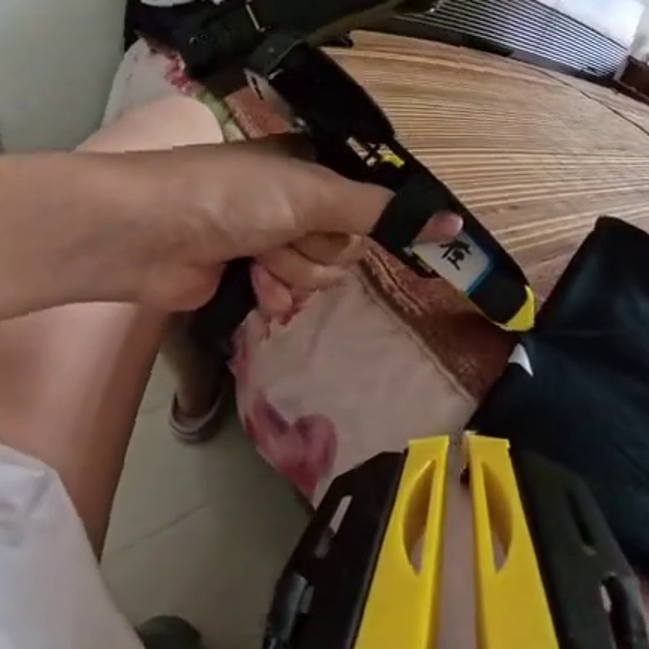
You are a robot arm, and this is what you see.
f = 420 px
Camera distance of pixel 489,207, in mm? 436 mm
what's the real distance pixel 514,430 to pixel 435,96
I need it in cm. 67.5 cm
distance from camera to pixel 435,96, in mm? 702 mm
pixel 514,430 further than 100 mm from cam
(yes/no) Yes
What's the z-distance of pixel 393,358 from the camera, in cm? 30.6 cm
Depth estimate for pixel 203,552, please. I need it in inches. 32.2 in
